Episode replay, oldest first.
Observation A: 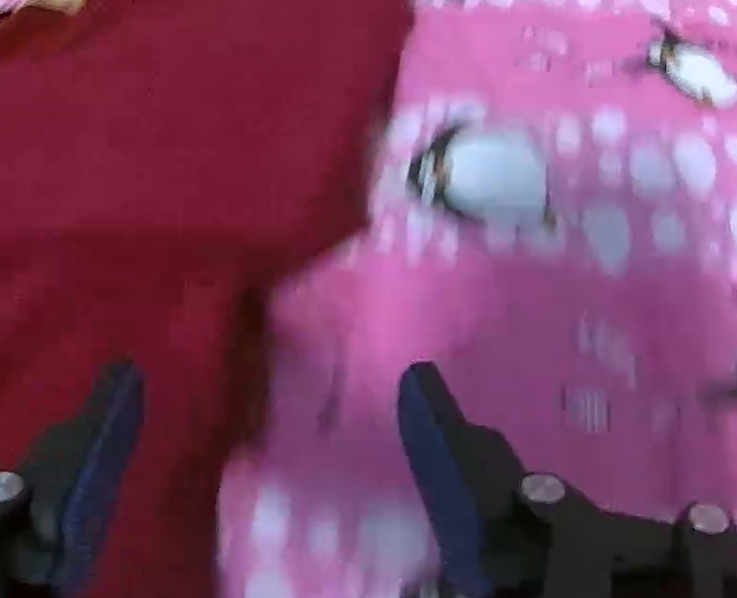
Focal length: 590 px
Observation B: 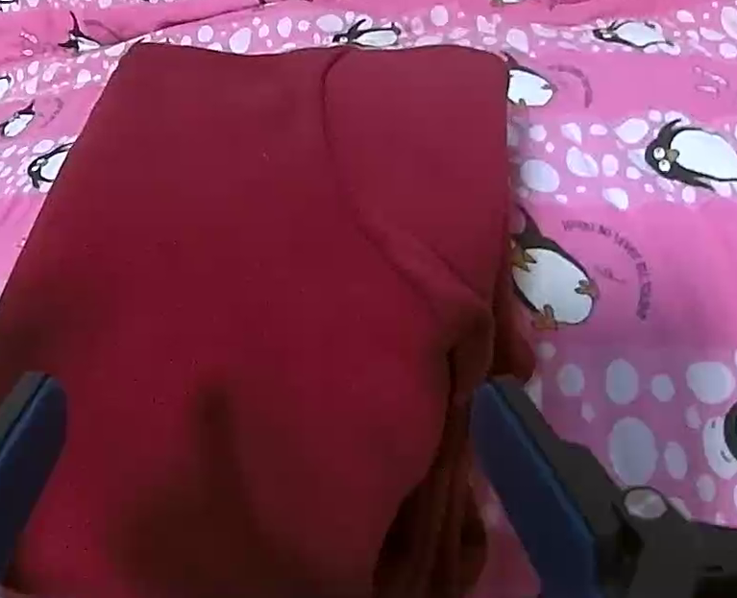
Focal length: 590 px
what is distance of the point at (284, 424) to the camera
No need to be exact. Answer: 151 millimeters.
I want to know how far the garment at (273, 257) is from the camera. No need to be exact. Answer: 179 millimeters.
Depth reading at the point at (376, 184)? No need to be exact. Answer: 182 millimeters.
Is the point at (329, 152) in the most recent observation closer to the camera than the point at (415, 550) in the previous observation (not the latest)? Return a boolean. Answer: False
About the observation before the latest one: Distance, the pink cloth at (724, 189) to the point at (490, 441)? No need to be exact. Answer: 144 millimeters.
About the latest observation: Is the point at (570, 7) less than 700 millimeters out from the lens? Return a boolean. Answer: True
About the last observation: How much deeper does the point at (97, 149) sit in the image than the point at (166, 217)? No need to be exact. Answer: 30 millimeters.
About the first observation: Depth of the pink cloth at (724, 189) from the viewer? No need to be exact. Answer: 177 millimeters.
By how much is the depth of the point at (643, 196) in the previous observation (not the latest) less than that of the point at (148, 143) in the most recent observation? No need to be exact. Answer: 45 millimeters.
